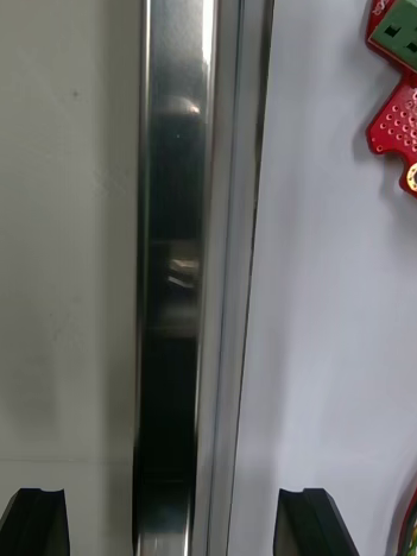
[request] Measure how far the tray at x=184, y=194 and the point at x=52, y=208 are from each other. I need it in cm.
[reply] 4.0 cm.
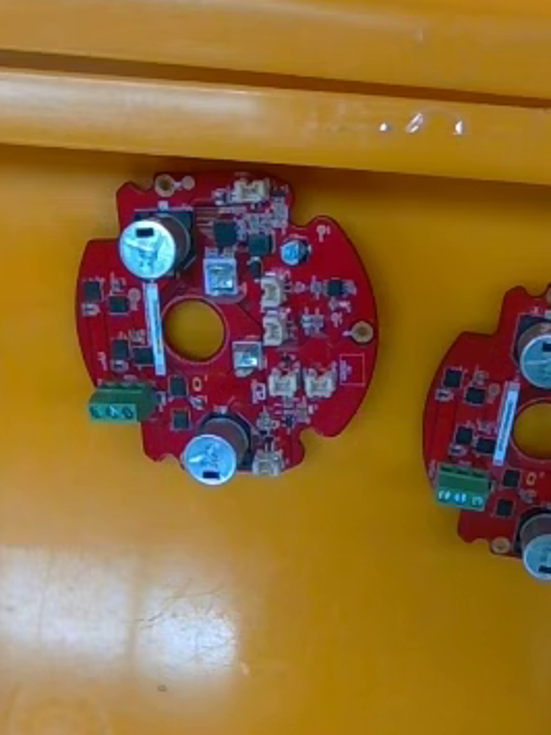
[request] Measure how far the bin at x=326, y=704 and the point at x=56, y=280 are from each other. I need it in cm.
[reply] 18.0 cm.
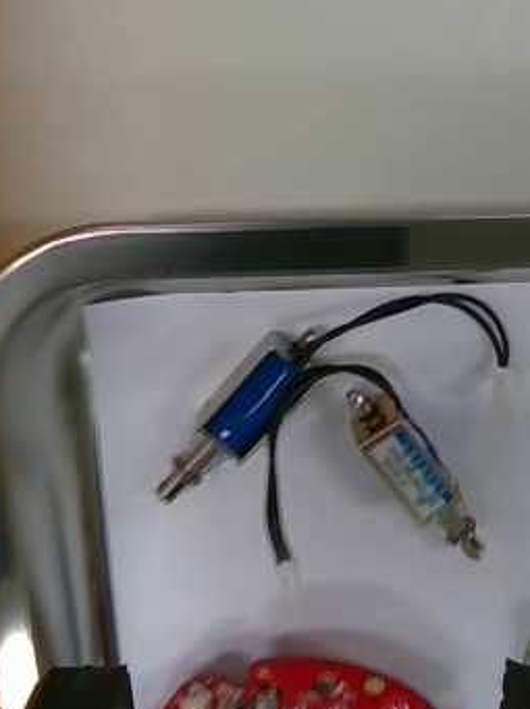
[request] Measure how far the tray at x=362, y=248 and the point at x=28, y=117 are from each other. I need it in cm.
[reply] 8.3 cm.
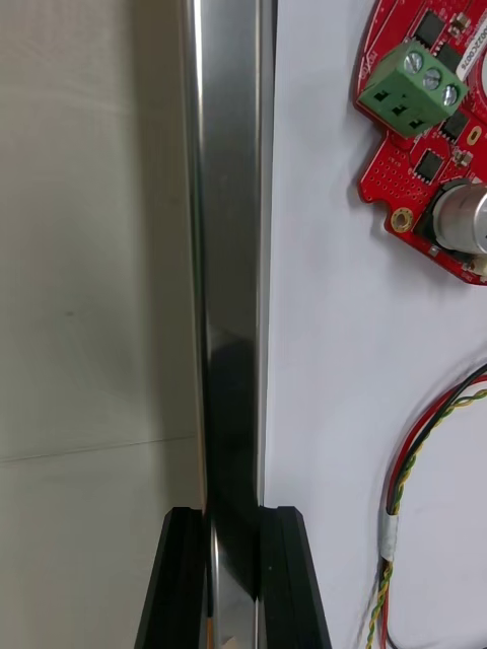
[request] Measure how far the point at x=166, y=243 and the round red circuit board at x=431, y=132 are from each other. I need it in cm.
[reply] 7.8 cm.
